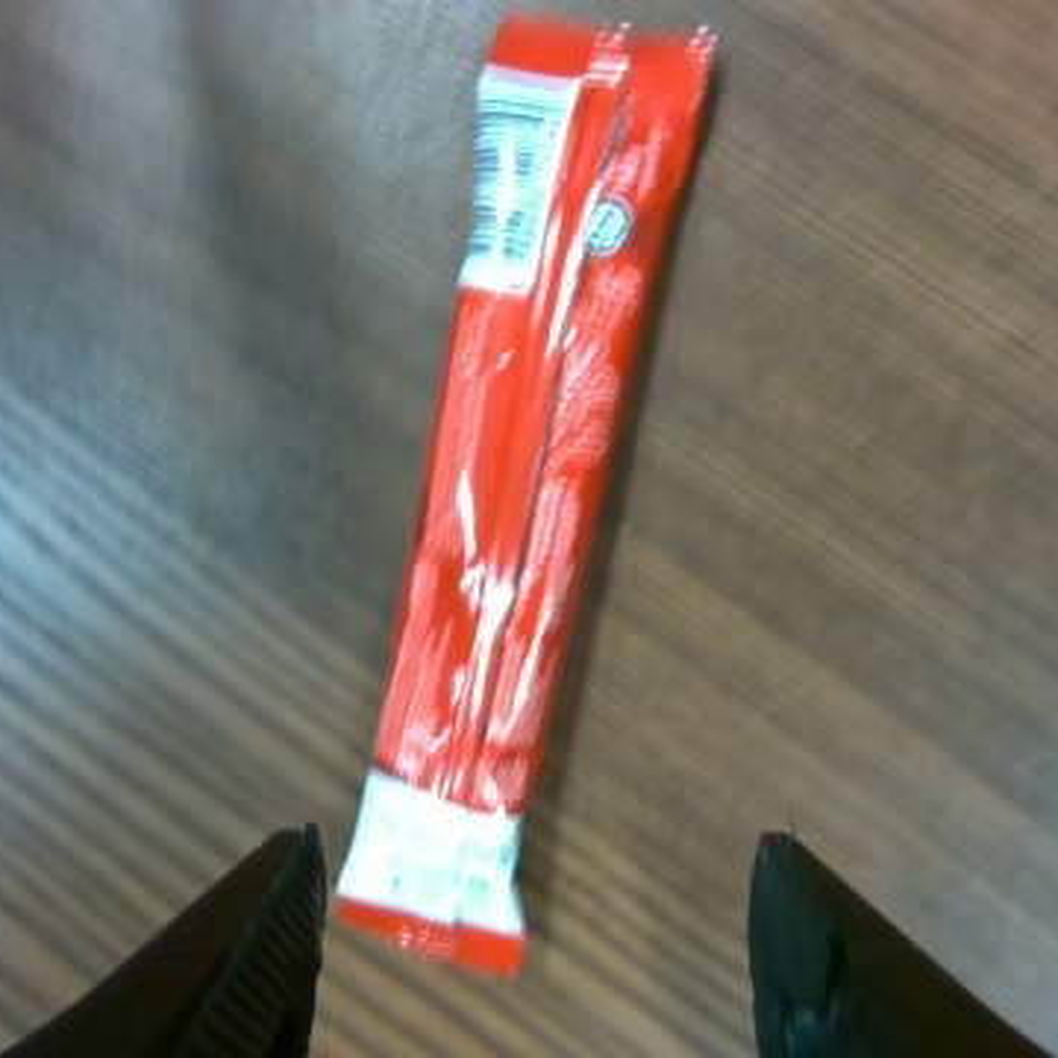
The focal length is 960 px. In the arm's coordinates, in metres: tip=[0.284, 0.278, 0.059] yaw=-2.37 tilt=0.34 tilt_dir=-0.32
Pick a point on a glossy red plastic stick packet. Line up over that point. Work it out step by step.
Glossy red plastic stick packet: at (592, 89)
Spot straight below the gripper: (602, 678)
Error right in the image ≈ -0.003 m
Error up in the image ≈ 0.093 m
Image right, in the arm's axes = (cos(yaw), sin(yaw)) = (cos(-2.37), sin(-2.37)) = (-0.717, -0.697)
Image up, in the arm's axes = (-sin(yaw), cos(yaw)) = (0.697, -0.717)
Move = error right × image right + error up × image up = -0.003 × (-0.717, -0.697) + 0.093 × (0.697, -0.717) = (0.067, -0.065) m
New position = tip + move = (0.284, 0.278) + (0.067, -0.065) = (0.351, 0.213) m
Length of the move = √(0.067² + (-0.065)²) = 0.093 m
Lined up before the move (within 0.02 m)? 0.093 ≥ 0.02, so no
